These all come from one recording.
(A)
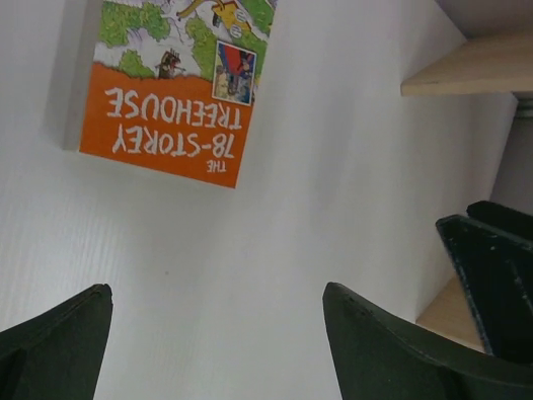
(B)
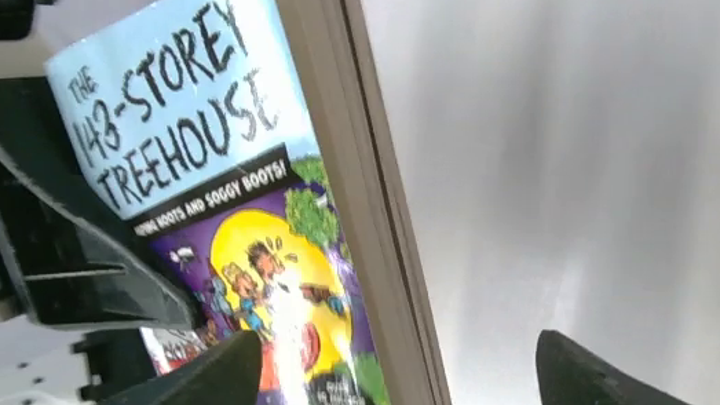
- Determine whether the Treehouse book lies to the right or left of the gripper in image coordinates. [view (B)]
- Left
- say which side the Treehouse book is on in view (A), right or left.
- Left
